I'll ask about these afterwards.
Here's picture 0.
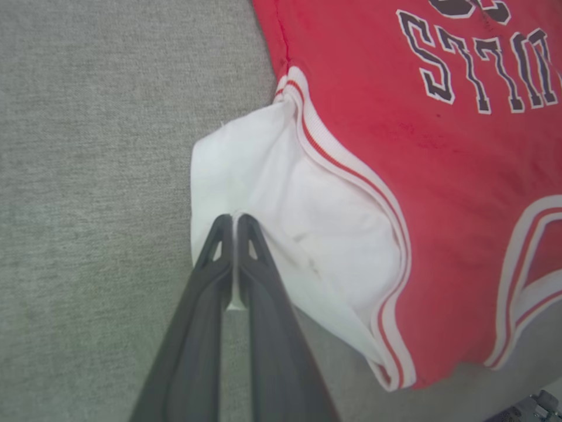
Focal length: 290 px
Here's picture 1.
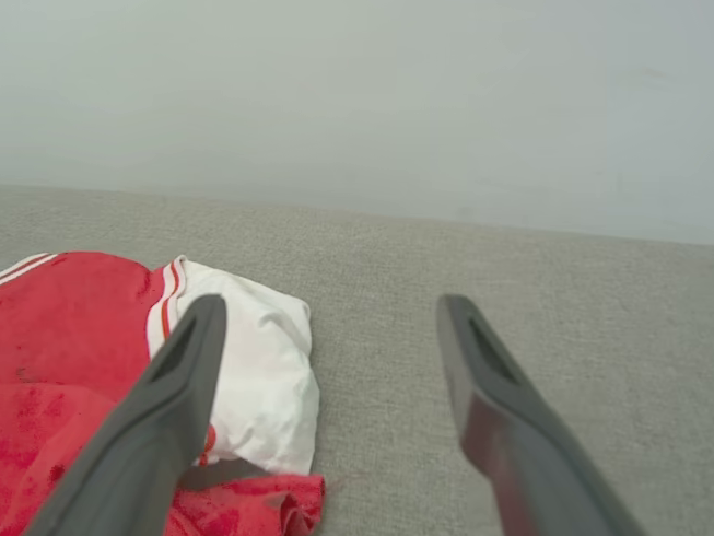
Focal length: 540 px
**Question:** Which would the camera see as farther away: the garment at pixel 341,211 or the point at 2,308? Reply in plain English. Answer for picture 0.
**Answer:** Between the garment at pixel 341,211 and the point at 2,308, the one lying at greater depth is the garment at pixel 341,211.

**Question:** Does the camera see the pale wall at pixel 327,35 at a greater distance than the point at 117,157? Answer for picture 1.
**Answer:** No.

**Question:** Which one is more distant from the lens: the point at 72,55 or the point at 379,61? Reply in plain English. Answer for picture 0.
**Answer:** Between the point at 72,55 and the point at 379,61, the one lying at greater depth is the point at 379,61.

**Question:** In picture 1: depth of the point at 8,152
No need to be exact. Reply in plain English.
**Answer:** The z-distance from the camera to the point at 8,152 is 663 mm.

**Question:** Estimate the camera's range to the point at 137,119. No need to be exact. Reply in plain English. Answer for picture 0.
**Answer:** In camera coordinates, the point at 137,119 has a depth of 123 mm.

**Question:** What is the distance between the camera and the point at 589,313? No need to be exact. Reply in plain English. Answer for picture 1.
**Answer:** The point at 589,313 appears at a camera distance of 311 mm.

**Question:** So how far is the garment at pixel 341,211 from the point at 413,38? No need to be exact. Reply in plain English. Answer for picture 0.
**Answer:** From the garment at pixel 341,211 to the point at 413,38 it is 133 mm.

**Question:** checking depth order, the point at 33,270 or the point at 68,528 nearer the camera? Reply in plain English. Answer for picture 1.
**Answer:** Weighing the point at 33,270 against the point at 68,528 for camera distance, the nearer is the point at 68,528.

